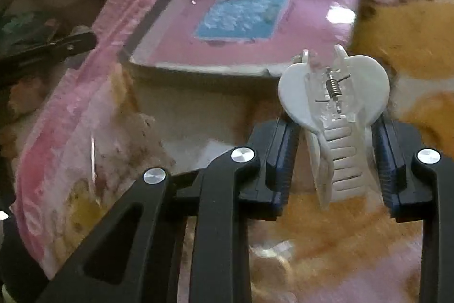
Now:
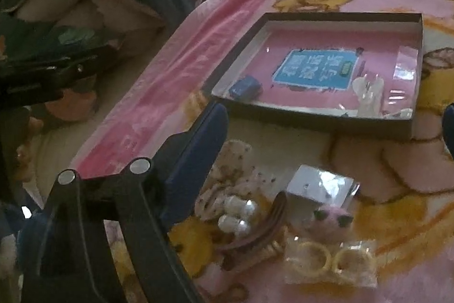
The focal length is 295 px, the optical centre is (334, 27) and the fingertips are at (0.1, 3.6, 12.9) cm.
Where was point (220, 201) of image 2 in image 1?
[123, 188]
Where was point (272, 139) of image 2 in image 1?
[187, 108]
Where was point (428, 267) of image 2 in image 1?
[367, 281]
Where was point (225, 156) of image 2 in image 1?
[132, 133]
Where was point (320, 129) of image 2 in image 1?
[238, 92]
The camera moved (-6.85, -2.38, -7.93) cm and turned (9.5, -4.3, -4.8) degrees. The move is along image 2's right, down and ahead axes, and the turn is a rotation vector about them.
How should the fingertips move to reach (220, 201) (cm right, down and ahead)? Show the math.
In image 1: (123, 188)
Lens distortion: too large to triangulate
Estimated depth ≈ 25.1 cm
Right of the camera ≈ -11.9 cm
Down from the camera ≈ 18.2 cm
Offset = (right, down, depth) − fingertips = (-11.9, 18.2, 25.1) − (0.1, 3.6, 12.9) = (-12.0, 14.6, 12.2) cm
Is that point where the fingertips would close? no
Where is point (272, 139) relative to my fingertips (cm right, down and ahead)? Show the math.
In image 1: (187, 108)
Lens distortion: too large to triangulate
Estimated depth ≈ 35.5 cm
Right of the camera ≈ -8.0 cm
Down from the camera ≈ 14.5 cm
Offset = (right, down, depth) − fingertips = (-8.0, 14.5, 35.5) − (0.1, 3.6, 12.9) = (-8.1, 10.9, 22.6) cm
Is that point where the fingertips would close? no
